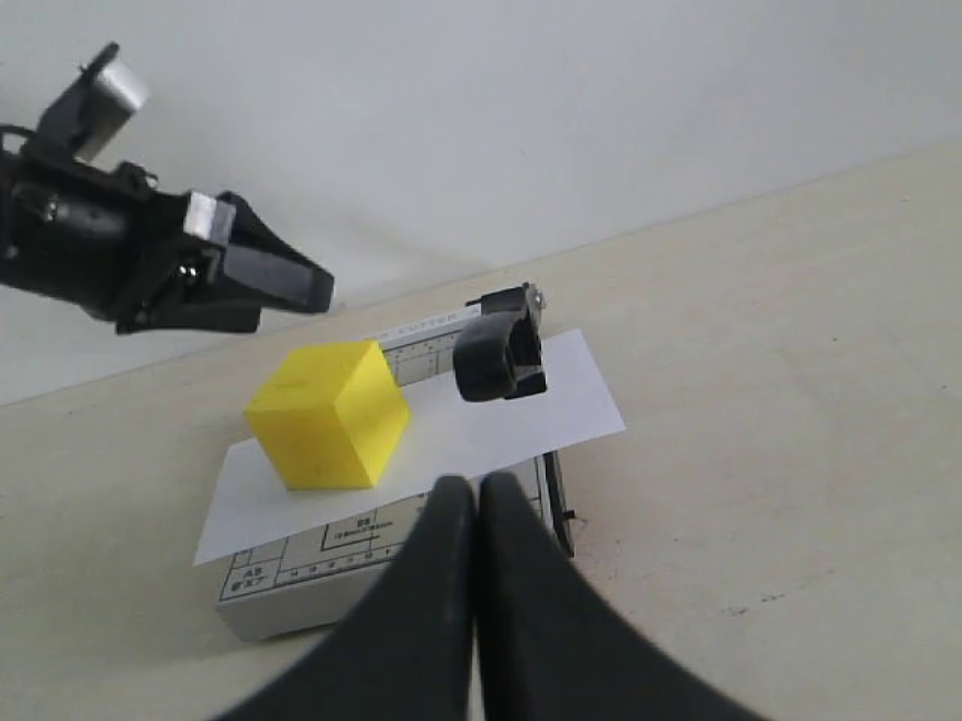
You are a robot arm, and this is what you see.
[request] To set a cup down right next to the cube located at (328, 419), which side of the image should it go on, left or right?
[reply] left
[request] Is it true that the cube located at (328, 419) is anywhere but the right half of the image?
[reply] yes
